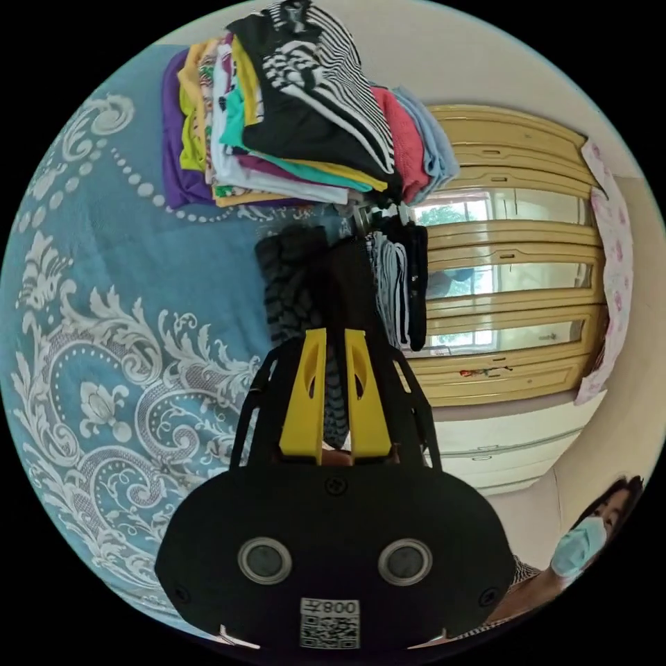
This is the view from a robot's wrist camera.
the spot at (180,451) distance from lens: 132 millimeters
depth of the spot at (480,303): 822 millimeters
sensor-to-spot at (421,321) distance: 554 millimeters
